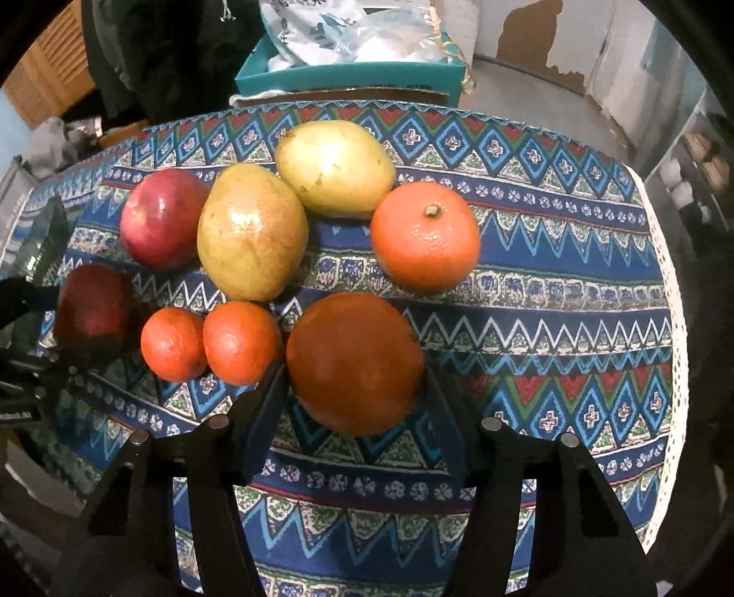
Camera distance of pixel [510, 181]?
186 mm
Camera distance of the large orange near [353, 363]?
101 mm
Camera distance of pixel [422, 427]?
143 mm
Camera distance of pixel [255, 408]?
81 mm
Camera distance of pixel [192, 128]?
222 mm
